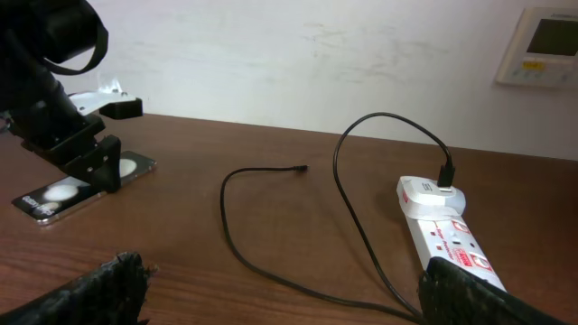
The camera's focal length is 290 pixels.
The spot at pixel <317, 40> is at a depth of 544 millimetres.
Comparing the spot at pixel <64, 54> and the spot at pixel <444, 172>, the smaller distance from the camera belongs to the spot at pixel <64, 54>.
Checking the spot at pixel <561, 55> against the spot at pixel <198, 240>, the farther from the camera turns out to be the spot at pixel <561, 55>.
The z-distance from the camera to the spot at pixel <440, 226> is 341 millimetres.
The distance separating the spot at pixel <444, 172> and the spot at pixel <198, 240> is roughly 300 millimetres.
